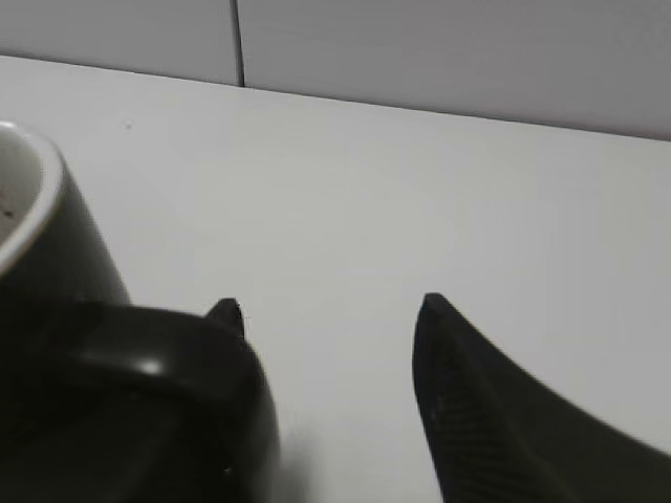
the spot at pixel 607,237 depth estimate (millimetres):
209
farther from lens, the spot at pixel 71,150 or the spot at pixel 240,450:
spot at pixel 71,150
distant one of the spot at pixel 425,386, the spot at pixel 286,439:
spot at pixel 286,439
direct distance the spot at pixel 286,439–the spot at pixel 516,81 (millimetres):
238
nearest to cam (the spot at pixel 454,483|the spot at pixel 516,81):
spot at pixel 454,483
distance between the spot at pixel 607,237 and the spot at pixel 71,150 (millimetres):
252
